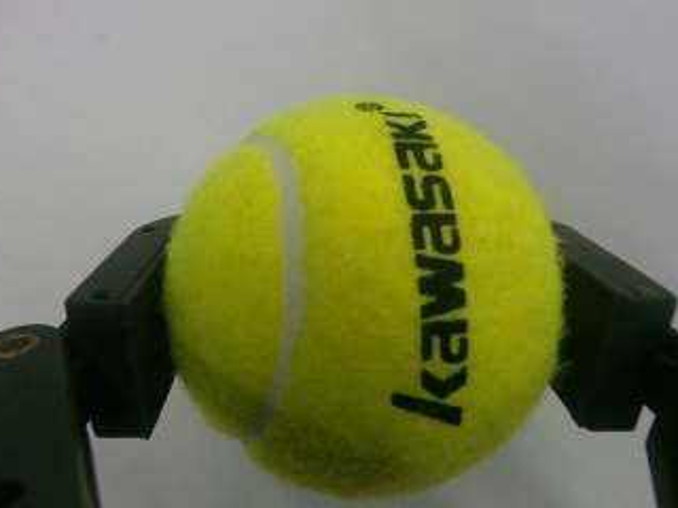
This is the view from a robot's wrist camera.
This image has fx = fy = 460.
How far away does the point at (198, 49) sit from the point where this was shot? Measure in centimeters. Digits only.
17.9
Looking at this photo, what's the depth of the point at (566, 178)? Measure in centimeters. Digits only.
16.4
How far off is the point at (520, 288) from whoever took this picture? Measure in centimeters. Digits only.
6.6
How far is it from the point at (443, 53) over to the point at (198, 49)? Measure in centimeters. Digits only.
9.5
